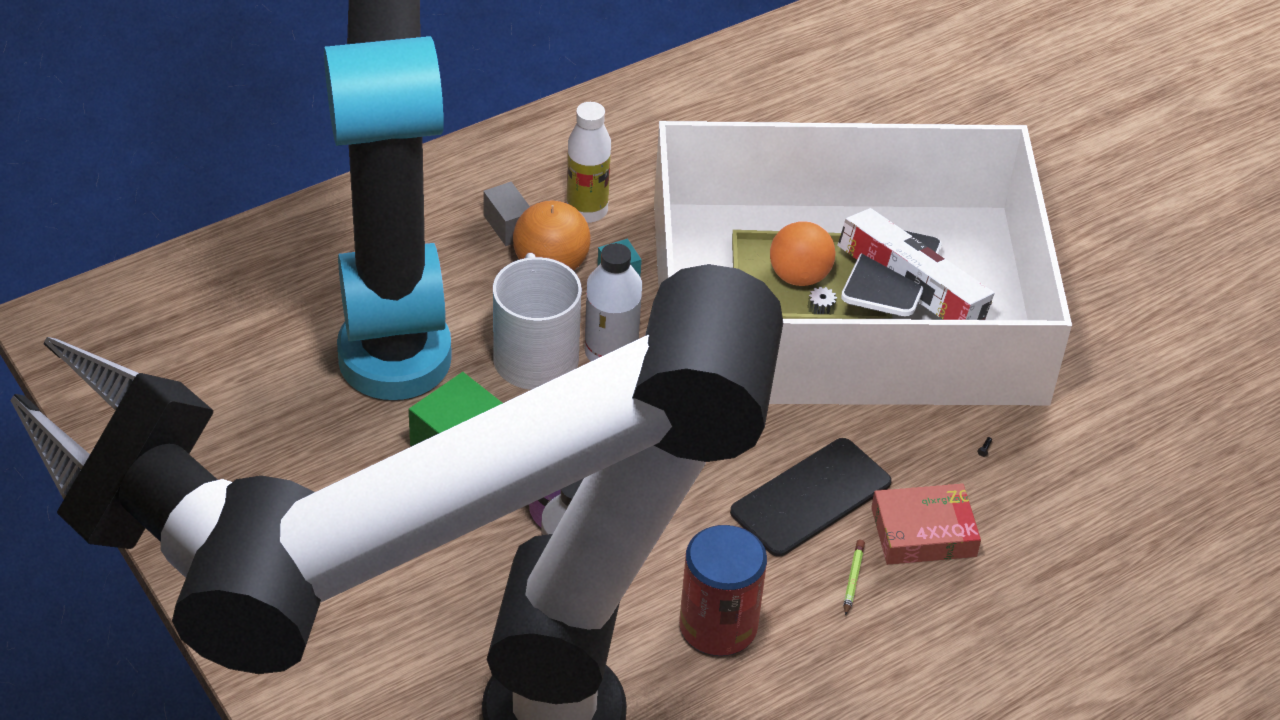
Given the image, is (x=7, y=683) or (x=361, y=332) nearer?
(x=361, y=332)

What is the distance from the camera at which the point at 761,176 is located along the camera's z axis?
8.067 ft

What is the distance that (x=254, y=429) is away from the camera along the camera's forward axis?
2.239 m

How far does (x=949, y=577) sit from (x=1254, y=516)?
325 mm

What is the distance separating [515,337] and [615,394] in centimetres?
65.2

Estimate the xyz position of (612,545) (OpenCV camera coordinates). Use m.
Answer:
(-0.022, 0.146, 1.751)

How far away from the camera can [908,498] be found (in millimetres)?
2179

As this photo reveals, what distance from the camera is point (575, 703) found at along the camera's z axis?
1.933 metres

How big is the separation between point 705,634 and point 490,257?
22.18 inches

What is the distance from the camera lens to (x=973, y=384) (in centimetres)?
228.1

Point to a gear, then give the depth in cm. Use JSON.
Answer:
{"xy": [822, 301], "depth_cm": 236.3}

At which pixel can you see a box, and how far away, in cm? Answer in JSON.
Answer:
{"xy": [925, 524], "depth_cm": 215.8}

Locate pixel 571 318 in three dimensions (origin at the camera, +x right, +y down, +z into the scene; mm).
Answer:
(-69, -42, 2240)

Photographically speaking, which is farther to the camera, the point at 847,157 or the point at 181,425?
the point at 847,157

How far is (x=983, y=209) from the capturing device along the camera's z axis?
2.503m

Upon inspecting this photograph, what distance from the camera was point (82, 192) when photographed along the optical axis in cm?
344.3

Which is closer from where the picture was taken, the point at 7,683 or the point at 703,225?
the point at 703,225

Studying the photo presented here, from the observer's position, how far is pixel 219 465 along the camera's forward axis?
2.205 metres

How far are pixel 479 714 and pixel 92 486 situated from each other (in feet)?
1.578
